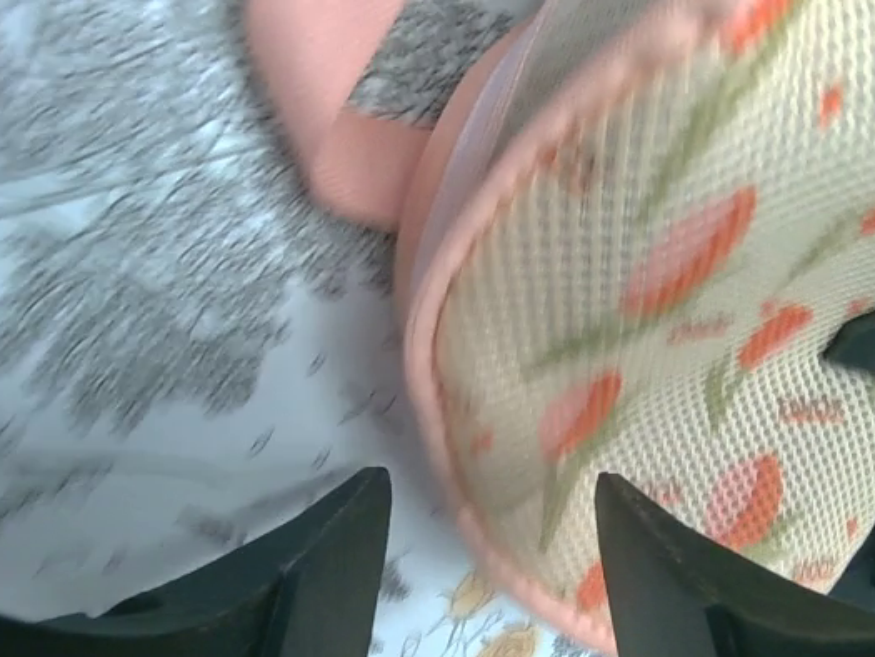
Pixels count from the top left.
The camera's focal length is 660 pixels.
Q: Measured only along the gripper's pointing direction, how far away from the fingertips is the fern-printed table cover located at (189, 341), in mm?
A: 8 mm
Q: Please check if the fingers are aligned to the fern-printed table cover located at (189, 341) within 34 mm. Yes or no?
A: No
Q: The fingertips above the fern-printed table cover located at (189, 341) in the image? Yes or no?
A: No
